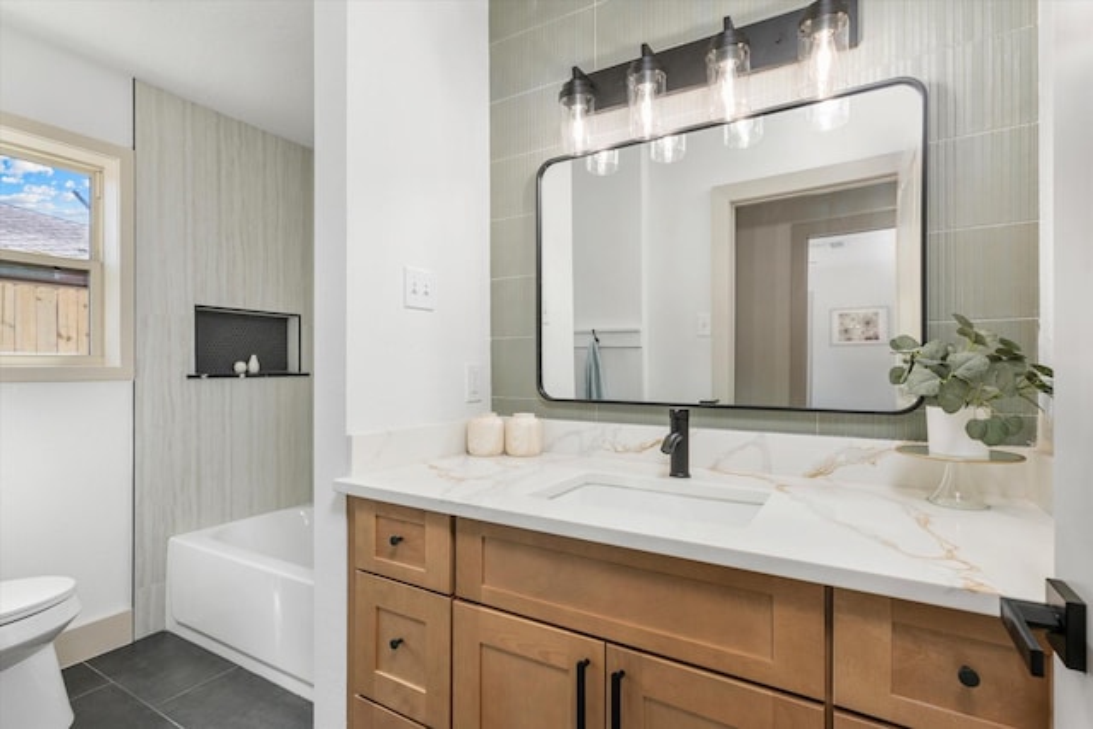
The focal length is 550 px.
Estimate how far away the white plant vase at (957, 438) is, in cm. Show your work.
Endpoints: (928, 448), (990, 448)
Actual size: about 11.8 cm
Apparent size = 990 - 928 = 62 px
Distance = focal length * actual size / apparent size = 550 * 11.8 / 62 = 104.7 cm
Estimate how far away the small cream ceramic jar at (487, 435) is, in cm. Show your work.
Endpoints: (486, 413), (486, 457)
Actual size: about 13.0 cm
Apparent size = 457 - 413 = 44 px
Distance = focal length * actual size / apparent size = 550 * 13.0 / 44 = 162.5 cm
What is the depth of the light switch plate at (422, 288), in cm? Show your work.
Endpoints: (419, 268), (419, 310)
Actual size: about 12.1 cm
Apparent size = 310 - 268 = 42 px
Distance = focal length * actual size / apparent size = 550 * 12.1 / 42 = 158.5 cm
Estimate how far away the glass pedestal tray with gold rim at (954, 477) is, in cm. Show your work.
Endpoints: (896, 451), (1026, 460)
Actual size: about 25.4 cm
Apparent size = sqrt((1026 - 896)^2 + (460 - 451)^2) = 130 px
Distance = focal length * actual size / apparent size = 550 * 25.4 / 130 = 107.5 cm
